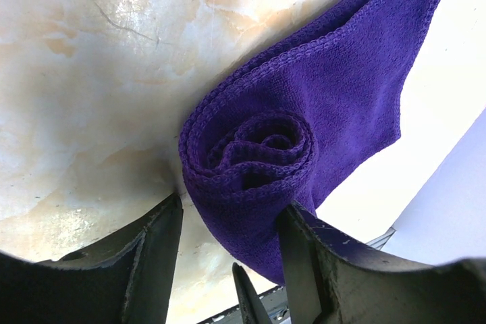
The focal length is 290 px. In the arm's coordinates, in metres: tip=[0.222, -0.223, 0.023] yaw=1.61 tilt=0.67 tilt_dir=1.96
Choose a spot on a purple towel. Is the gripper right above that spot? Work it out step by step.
Purple towel: at (296, 119)
Going straight down, the gripper lands at: (226, 199)
Offset right in the image ≈ 0.031 m
Offset up in the image ≈ 0.042 m
Image right, in the arm's axes = (cos(yaw), sin(yaw)) = (cos(1.61), sin(1.61)) = (-0.039, 0.999)
Image up, in the arm's axes = (-sin(yaw), cos(yaw)) = (-0.999, -0.039)
Move = offset right × image right + offset up × image up = 0.031 × (-0.039, 0.999) + 0.042 × (-0.999, -0.039) = (-0.043, 0.029) m
Goal = tip + move = (0.222, -0.223) + (-0.043, 0.029) = (0.179, -0.194) m
Length of the move = √((-0.043)² + 0.029²) = 0.052 m
Lined up (within 0.02 m)? 0.052 ≥ 0.02, so no
